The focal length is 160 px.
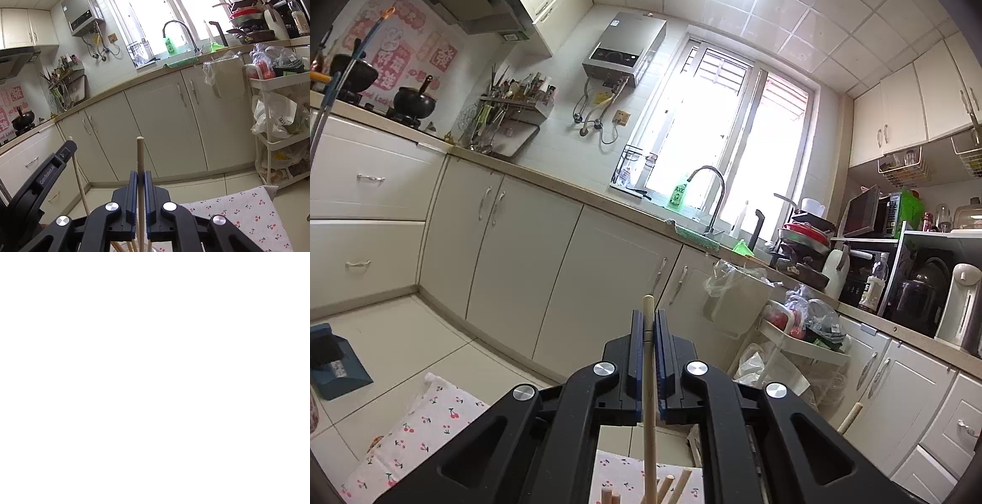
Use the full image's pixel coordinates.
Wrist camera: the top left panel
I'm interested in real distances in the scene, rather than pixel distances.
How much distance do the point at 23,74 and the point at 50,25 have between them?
28.66 inches

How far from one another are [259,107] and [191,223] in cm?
74.8

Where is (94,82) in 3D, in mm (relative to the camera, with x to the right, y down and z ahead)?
(-649, -485, 1587)

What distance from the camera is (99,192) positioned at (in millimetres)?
1310

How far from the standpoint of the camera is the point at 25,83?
1.395m

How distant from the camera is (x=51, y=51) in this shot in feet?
5.050

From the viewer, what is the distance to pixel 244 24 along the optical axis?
82.0 cm

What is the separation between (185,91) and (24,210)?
878 mm

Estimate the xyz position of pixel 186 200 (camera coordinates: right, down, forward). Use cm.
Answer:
(21.2, 47.4, 92.0)

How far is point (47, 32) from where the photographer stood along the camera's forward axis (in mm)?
1353

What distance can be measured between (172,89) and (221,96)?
0.290 m

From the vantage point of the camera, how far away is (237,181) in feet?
2.899

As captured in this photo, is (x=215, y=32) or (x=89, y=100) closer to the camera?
(x=89, y=100)

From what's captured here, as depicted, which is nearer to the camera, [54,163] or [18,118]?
[54,163]

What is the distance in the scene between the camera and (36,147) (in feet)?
3.193

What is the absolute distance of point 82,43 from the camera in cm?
145.5

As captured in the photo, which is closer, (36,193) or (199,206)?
(36,193)
